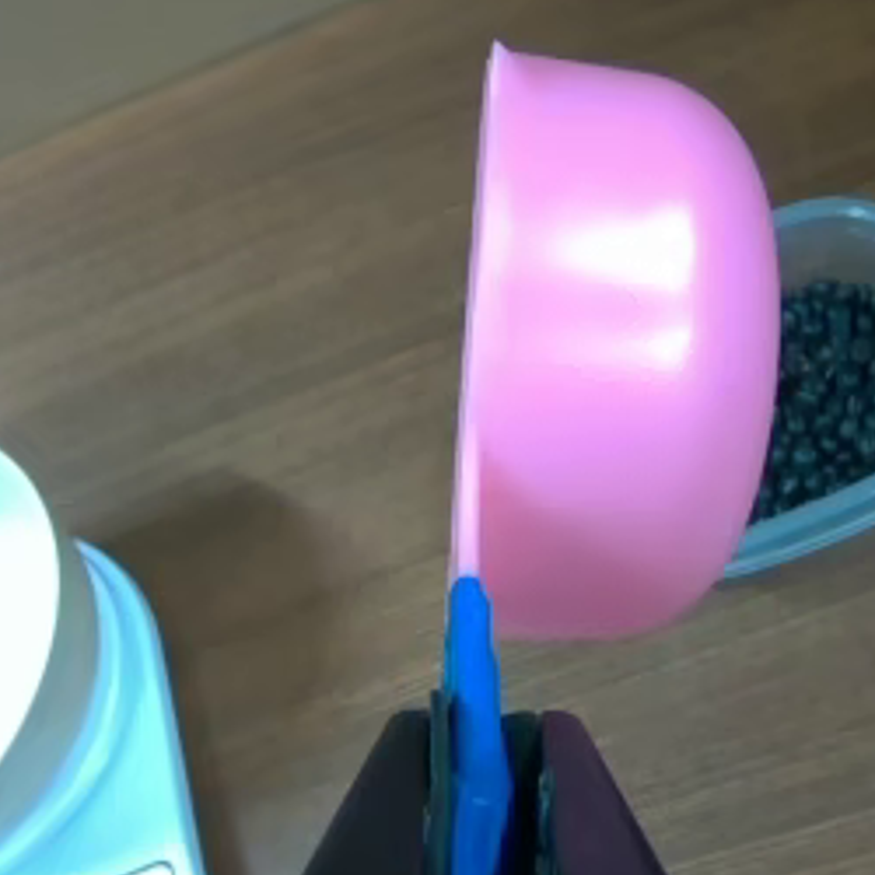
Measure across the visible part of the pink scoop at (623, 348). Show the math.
Actual size ≈ 3.1 cm
Opposite edges: (465, 338), (776, 359)
Size in the image = √((776 - 465)² + (359 - 338)²) = 312 px
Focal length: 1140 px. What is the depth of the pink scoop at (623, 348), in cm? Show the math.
Depth = focal length × actual size / size in the image = 1140 × 3.1 / 312 = 11.3 cm
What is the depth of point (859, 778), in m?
0.390
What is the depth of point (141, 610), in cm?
46.0
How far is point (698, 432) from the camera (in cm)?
10.9
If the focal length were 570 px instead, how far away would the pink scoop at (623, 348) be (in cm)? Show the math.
Depth = focal length × actual size / size in the image = 570 × 3.1 / 312 = 5.7 cm
